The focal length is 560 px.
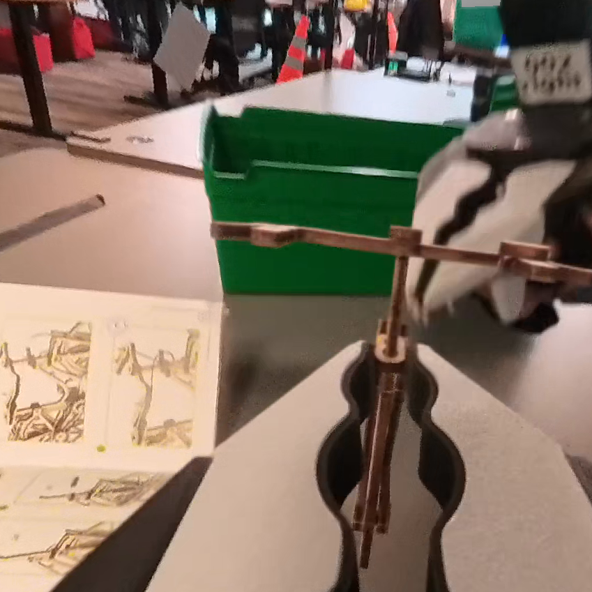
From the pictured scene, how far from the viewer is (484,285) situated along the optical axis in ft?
0.75

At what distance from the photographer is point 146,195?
669 millimetres

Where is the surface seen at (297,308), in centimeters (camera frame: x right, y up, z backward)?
(0.5, -1.3, -45.0)

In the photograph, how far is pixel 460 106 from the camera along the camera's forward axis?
147.0cm

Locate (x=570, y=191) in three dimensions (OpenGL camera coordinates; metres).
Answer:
(0.116, 0.043, -0.231)

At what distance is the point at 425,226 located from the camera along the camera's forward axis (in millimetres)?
240

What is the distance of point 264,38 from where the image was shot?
16.574 ft

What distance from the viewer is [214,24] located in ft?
16.23

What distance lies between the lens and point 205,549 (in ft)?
0.25

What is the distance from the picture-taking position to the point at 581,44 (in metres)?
0.27

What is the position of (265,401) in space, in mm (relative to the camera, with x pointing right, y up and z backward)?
(-16, -65, -339)

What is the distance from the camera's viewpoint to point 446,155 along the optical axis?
30.0 centimetres
